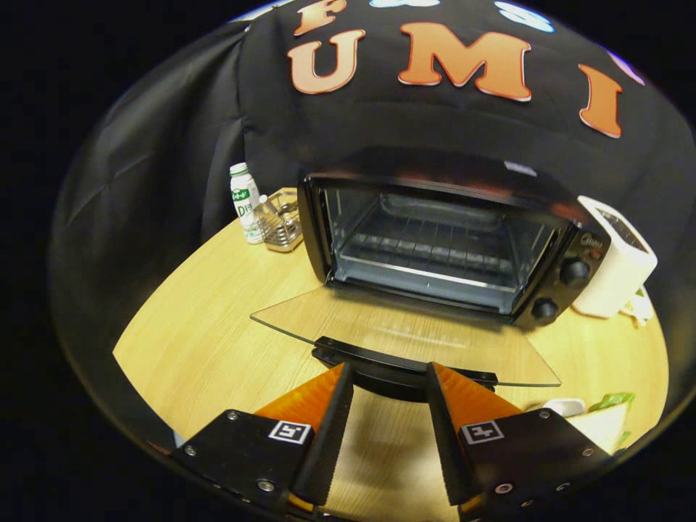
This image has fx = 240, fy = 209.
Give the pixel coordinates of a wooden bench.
(201,341)
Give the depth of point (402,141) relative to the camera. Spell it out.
Fifty-nine centimetres.
